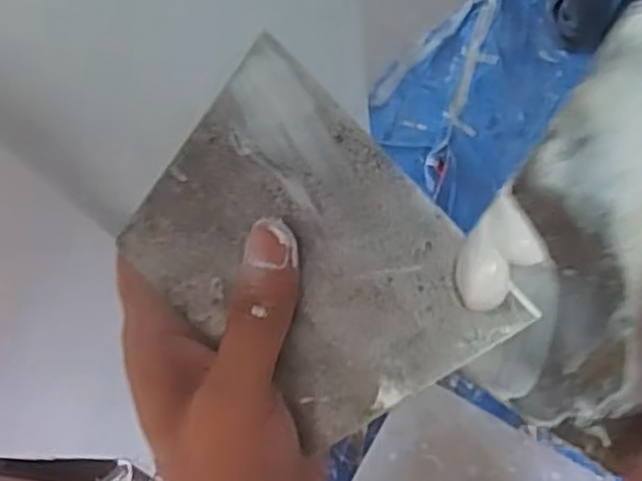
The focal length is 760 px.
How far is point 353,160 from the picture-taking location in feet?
0.930

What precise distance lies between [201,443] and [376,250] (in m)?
0.092

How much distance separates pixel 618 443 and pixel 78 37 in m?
0.389

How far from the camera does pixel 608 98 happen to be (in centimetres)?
22.6

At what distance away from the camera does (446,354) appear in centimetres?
27.4

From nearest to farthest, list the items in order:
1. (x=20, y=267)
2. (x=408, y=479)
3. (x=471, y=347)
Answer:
(x=471, y=347), (x=20, y=267), (x=408, y=479)

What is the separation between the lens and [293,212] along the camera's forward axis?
28.9cm

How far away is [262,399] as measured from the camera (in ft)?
0.863

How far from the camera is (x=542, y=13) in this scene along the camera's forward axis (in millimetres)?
2300

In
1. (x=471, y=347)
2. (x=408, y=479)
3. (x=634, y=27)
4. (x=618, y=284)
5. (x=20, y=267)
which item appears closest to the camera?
(x=634, y=27)

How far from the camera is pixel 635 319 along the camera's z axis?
0.804 feet

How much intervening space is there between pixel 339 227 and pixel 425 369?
6.1 cm

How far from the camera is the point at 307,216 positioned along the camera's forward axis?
0.943ft

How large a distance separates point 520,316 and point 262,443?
10.0 centimetres

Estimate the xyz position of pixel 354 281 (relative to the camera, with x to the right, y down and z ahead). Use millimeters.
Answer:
(12, 15, 283)

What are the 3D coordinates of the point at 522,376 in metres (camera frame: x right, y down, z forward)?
(0.074, 0.050, 0.276)

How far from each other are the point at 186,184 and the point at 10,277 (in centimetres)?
24.4

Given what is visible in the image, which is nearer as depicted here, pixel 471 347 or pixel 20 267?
pixel 471 347

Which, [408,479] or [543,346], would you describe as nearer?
[543,346]

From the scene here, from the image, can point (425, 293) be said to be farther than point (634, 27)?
Yes

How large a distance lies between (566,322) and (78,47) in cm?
35.7

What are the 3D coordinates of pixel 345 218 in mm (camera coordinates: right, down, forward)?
(9, -8, 285)

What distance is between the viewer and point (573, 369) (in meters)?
0.264
